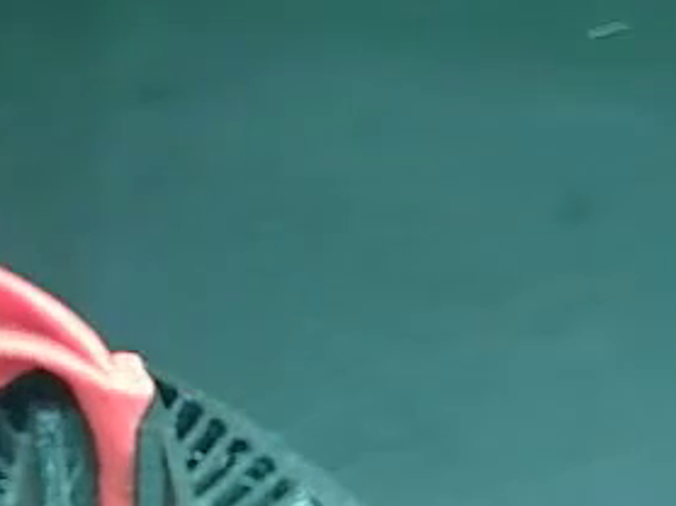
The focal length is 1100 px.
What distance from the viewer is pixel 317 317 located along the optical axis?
1.022 ft

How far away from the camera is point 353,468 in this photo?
0.310 meters

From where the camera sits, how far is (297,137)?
0.317 m

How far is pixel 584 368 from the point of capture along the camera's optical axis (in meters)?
0.338

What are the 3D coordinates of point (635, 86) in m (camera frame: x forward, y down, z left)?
(0.356, -0.051, -0.089)

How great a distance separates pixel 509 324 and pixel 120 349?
0.114 metres

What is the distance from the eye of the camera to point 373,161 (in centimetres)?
32.4

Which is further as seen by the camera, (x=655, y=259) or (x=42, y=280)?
(x=655, y=259)

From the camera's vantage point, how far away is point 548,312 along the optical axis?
0.337 m

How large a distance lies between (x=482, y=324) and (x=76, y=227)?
12.0 centimetres

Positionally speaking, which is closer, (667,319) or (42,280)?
(42,280)

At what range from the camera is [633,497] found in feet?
1.110

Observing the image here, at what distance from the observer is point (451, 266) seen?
328 mm

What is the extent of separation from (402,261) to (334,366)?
37mm

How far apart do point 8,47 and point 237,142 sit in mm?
69

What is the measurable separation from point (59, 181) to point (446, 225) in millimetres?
113

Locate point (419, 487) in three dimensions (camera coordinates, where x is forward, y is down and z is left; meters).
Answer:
(0.316, 0.065, -0.022)

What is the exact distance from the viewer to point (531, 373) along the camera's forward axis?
332 millimetres

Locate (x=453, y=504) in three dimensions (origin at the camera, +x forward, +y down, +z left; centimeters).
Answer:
(31.9, 7.0, -3.1)

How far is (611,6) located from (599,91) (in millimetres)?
28
